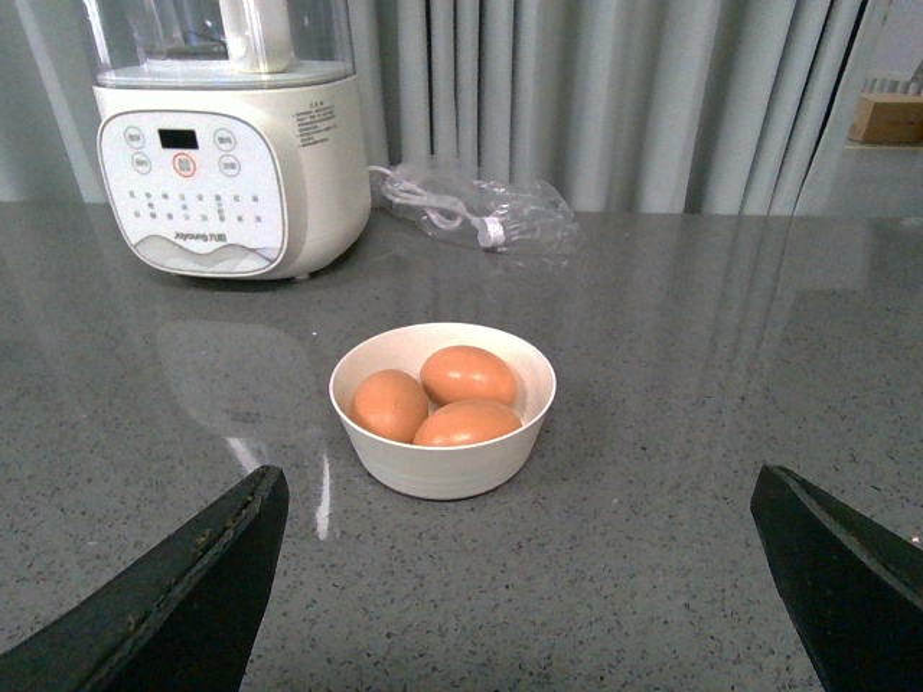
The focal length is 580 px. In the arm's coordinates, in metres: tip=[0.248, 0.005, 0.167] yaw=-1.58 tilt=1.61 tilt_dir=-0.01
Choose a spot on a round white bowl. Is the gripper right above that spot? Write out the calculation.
Round white bowl: pixel (442, 460)
Spot straight below the gripper: below the image
Error right in the image ≈ -0.020 m
Error up in the image ≈ 0.130 m
Image right, in the arm's axes = (cos(yaw), sin(yaw)) = (cos(-1.58), sin(-1.58)) = (-0.009, -1.000)
Image up, in the arm's axes = (-sin(yaw), cos(yaw)) = (1.000, -0.009)
Move = error right * image right + error up * image up = -0.020 * (-0.009, -1.000) + 0.130 * (1.000, -0.009) = (0.130, 0.019) m
Target = tip + move = (0.248, 0.005) + (0.130, 0.019) = (0.378, 0.024) m
Length of the move = sqrt(0.130^2 + 0.019^2) = 0.131 m
Lined up (within 0.02 m)? 0.131 >= 0.02, so no
